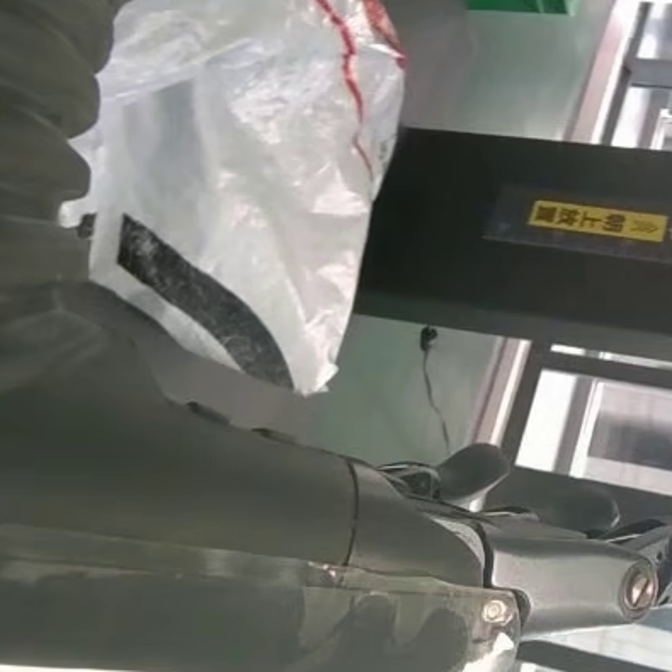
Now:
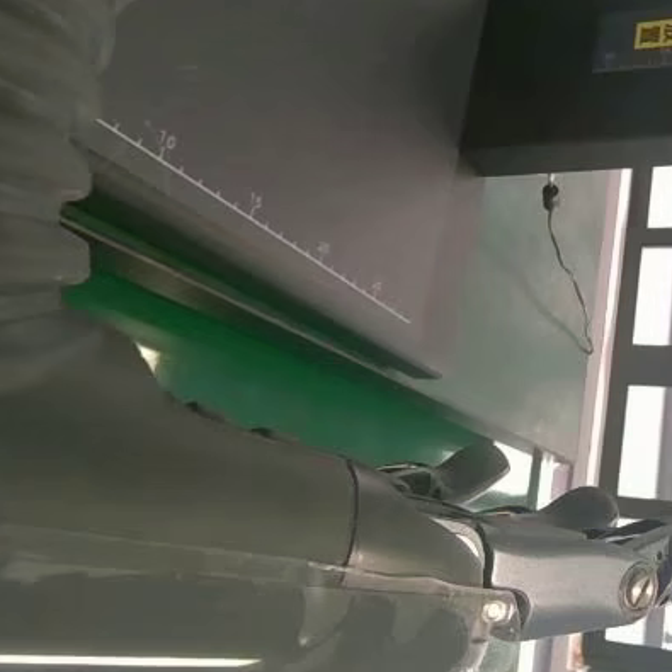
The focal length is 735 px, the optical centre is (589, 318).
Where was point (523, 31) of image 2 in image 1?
[426, 182]
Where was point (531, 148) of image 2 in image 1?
[413, 299]
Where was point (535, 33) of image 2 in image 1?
[437, 187]
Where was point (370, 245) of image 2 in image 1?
[205, 379]
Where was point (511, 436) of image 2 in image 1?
hidden
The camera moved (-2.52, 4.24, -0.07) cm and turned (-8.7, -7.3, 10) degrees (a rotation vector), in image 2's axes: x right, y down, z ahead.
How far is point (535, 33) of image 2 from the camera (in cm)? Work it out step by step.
In image 1: (437, 187)
Lens distortion: small
Without the rotation = (437, 187) rotated by (8.7, 7.3, -10) degrees = (498, 93)
Shift in y = 93 - 33 = 60 px
Pixels from centre = 93 - 318 = -225 px
Depth = (focal length · move down - pixels from centre · move ahead) / shift = (735 · 4.24 - (-225) · (-0.07)) / 60 = (3116.4 - 15.75) / 60 = 3100.65 / 60 = 51.7 cm
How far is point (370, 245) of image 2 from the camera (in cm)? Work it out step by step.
In image 1: (205, 379)
Lens distortion: small
Without the rotation = (205, 379) rotated by (8.7, 7.3, -10) degrees = (325, 321)
Shift in y = 321 - 245 = 76 px
Pixels from centre = 321 - 318 = 3 px
Depth = (focal length · move down - pixels from centre · move ahead) / shift = (735 · 4.24 - 3 · (-0.07)) / 76 = (3116.4 - (-0.21)) / 76 = 3116.61 / 76 = 41.0 cm
